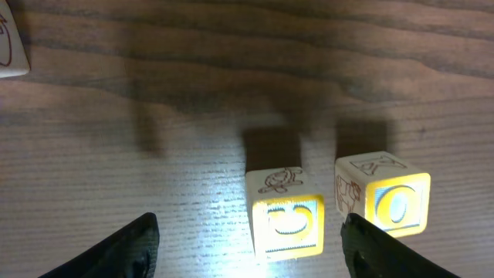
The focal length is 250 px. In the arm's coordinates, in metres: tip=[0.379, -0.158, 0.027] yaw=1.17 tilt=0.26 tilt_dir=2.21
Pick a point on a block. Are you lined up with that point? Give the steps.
Block: at (381, 184)
Spot straight below the gripper: (239, 197)
Gap right in the picture ≈ 0.058 m
Gap up in the picture ≈ 0.013 m
Picture right, in the arm's axes = (cos(yaw), sin(yaw)) = (cos(1.17), sin(1.17)) = (0.390, 0.921)
Picture up, in the arm's axes = (-sin(yaw), cos(yaw)) = (-0.921, 0.390)
Move = gap right × picture right + gap up × picture up = 0.058 × (0.390, 0.921) + 0.013 × (-0.921, 0.390) = (0.011, 0.058) m
Goal = tip + move = (0.379, -0.158) + (0.011, 0.058) = (0.390, -0.100) m
Distance to move = √(0.011² + 0.058²) = 0.059 m
Lined up (within 0.02 m)? 0.059 ≥ 0.02, so no
